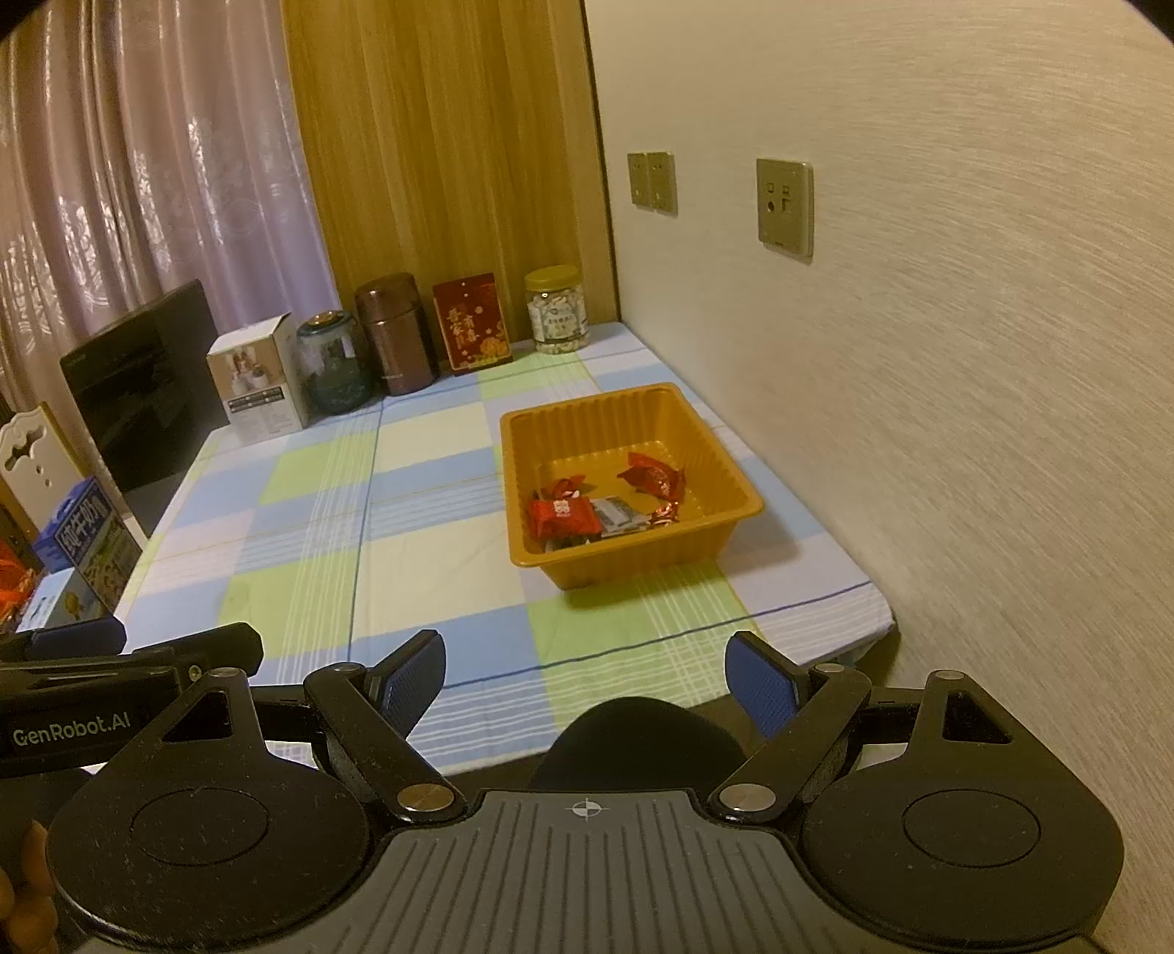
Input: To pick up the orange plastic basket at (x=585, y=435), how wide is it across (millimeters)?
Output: about 216 mm
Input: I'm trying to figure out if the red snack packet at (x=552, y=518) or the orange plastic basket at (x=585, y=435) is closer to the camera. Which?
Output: the red snack packet
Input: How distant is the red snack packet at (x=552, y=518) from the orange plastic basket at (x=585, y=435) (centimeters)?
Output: about 19.1 cm
